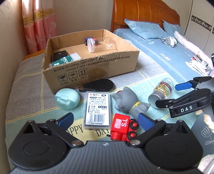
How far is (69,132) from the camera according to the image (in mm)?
175

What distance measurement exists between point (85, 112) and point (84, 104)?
1.06 inches

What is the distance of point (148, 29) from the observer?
1.003 meters

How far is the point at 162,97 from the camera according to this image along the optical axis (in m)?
0.197

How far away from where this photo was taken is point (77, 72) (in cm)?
21.4

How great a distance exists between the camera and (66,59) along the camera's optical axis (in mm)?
232

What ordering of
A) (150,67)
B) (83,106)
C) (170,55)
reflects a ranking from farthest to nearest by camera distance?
(170,55)
(150,67)
(83,106)

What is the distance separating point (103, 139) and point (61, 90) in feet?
0.460

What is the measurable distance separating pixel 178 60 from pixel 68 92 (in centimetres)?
90.6

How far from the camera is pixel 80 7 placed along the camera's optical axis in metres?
0.855

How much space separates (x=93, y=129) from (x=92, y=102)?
0.187 feet

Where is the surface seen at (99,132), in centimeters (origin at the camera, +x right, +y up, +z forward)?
(-1.2, -8.3, 18.1)

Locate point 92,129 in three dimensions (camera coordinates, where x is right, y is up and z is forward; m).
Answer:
(-0.026, -0.077, 0.184)

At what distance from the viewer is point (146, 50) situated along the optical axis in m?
0.754

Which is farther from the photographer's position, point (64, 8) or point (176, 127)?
point (64, 8)

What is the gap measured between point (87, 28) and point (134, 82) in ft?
3.868

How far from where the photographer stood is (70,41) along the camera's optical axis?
37.2 cm

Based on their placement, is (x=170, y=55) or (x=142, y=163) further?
(x=170, y=55)

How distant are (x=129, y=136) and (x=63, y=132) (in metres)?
0.117

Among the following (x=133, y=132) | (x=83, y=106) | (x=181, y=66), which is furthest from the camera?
(x=181, y=66)

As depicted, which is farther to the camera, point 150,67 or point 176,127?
point 150,67

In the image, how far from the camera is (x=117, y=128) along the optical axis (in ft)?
0.529

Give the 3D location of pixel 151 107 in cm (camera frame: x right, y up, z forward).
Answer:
(11.4, -4.4, 22.6)
